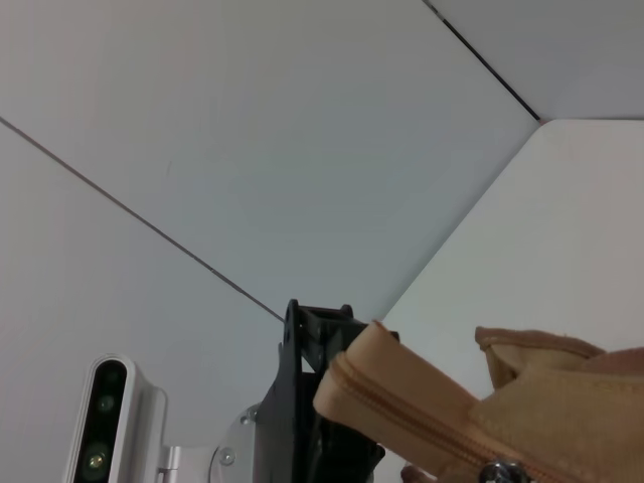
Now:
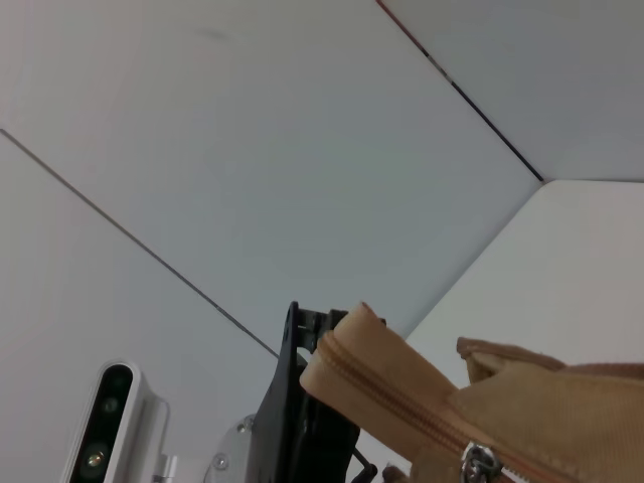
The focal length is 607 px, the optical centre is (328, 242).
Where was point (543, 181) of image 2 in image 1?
[541, 121]
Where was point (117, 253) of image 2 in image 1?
[106, 224]
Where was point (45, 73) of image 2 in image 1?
[13, 39]
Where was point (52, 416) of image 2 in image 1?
[56, 391]
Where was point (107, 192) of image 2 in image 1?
[89, 161]
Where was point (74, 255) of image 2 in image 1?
[62, 228]
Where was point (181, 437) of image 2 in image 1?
[188, 402]
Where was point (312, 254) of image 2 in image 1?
[307, 212]
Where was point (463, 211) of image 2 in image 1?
[460, 158]
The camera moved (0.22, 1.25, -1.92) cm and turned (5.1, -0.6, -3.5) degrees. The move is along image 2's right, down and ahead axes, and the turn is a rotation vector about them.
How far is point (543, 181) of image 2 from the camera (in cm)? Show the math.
Match in image 1: (541, 121)
Lens distortion: small
Corrected for the turn = (541, 121) rotated by (-5.1, 0.6, 3.5) degrees = (551, 189)
Parallax in x = 551 - 543 = 8 px, too small to triangulate
Depth ≈ 79.8 cm
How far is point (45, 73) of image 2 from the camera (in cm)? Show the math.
Match in image 1: (13, 39)
Lens distortion: small
Corrected for the turn = (13, 39) rotated by (-5.1, 0.6, 3.5) degrees = (40, 80)
Parallax in y = 80 - 73 = 7 px, too small to triangulate
Depth ≈ 64.7 cm
